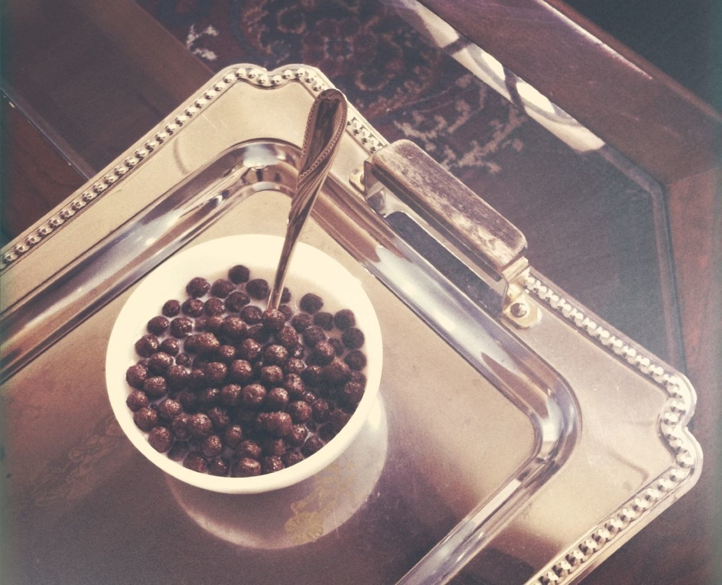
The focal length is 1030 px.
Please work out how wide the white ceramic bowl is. 14.4 cm, roughly.
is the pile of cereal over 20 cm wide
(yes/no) no
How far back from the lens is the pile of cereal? Looks like 52.3 cm.
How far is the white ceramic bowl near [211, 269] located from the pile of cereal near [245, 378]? Around 6.5 cm, point to point.
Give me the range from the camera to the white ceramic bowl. Approximately 55.0 cm.
